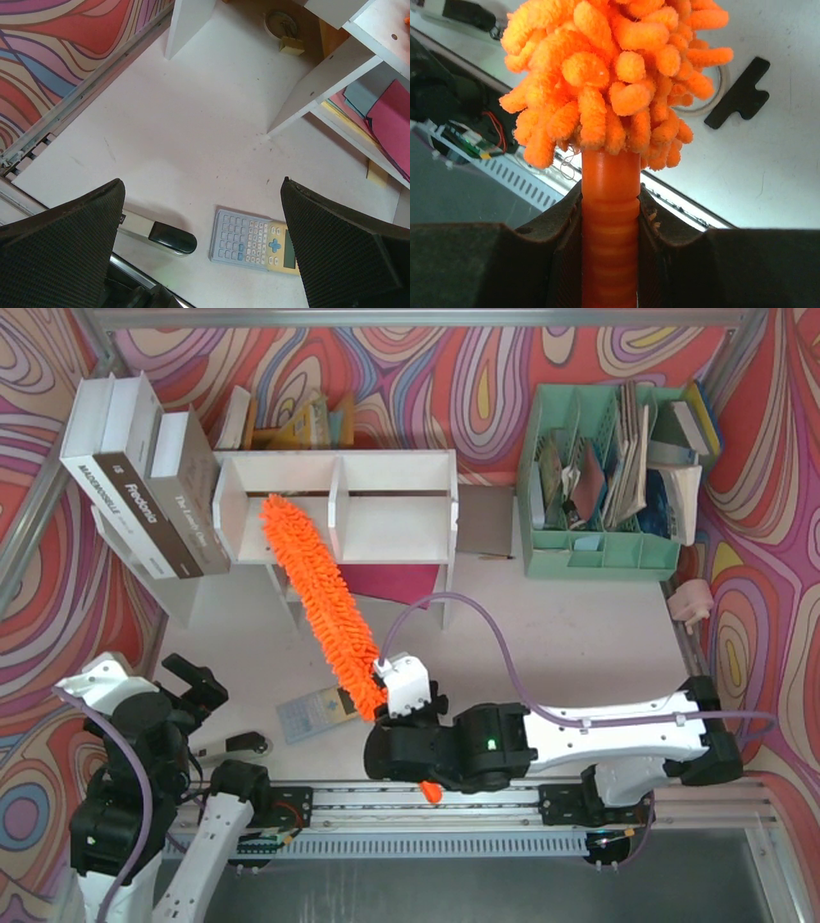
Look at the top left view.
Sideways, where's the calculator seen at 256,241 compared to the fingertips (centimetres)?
From here, 8.4 centimetres to the right.
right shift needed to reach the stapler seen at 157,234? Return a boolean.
False
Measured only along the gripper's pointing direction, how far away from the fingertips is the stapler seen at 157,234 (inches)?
Something like 1.9 inches.
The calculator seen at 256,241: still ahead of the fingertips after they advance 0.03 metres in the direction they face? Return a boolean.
True
